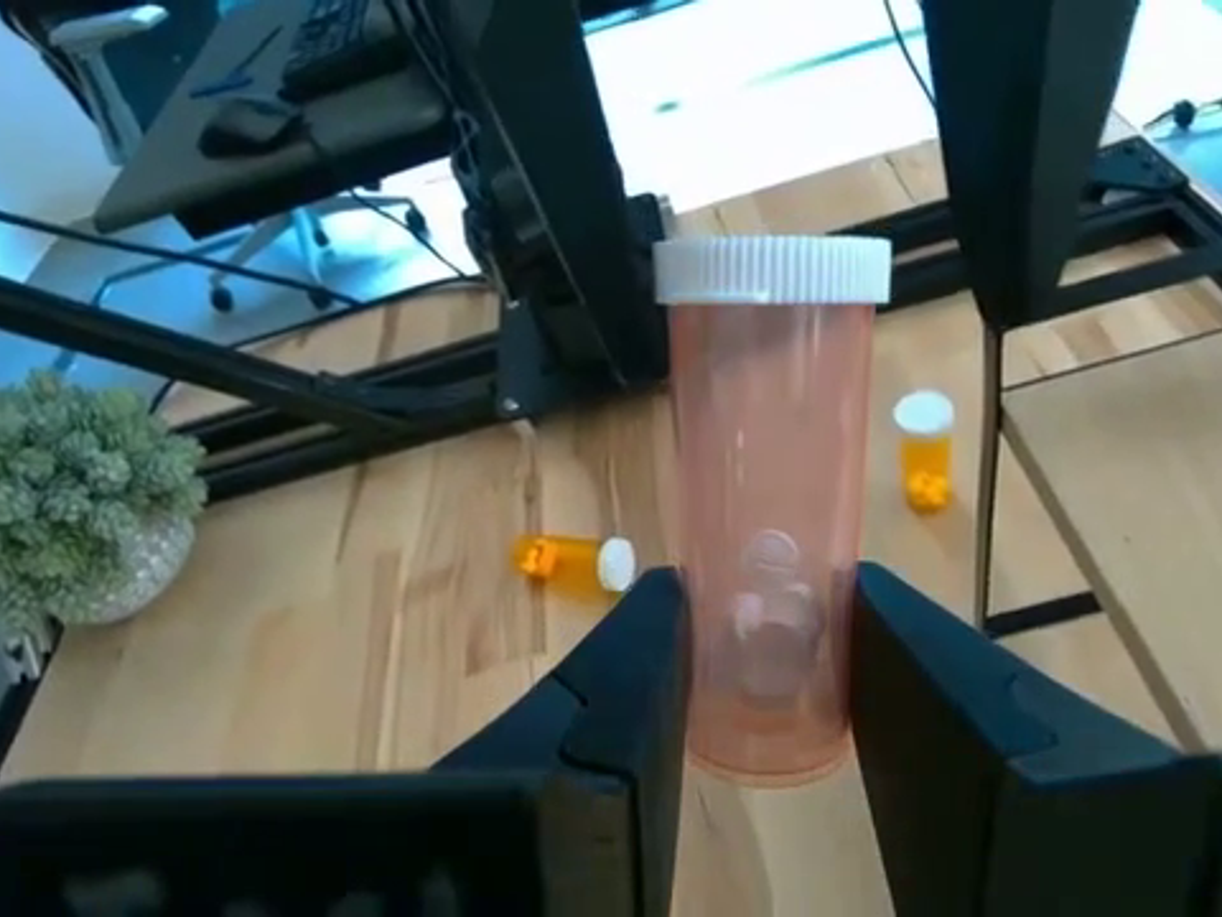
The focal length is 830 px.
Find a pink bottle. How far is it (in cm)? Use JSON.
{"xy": [770, 296], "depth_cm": 8.8}
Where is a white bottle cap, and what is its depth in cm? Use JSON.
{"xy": [719, 268], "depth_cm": 8.8}
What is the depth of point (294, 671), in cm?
44.1
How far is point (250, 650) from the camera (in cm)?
45.8
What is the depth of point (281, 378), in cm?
49.3
